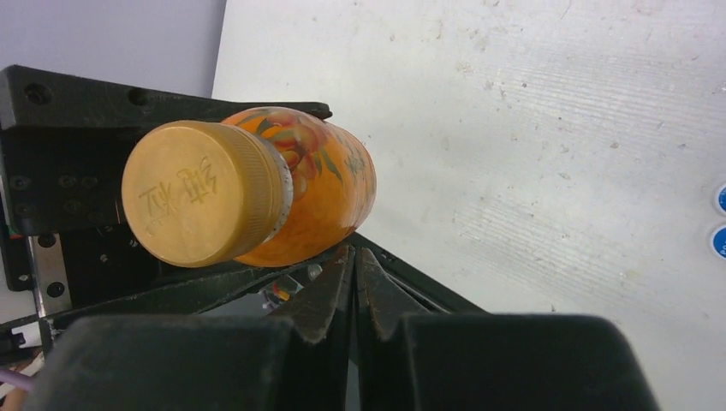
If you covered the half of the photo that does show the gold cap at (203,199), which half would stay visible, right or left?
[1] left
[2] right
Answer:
2
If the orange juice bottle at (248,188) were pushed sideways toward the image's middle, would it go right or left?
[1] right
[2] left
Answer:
1
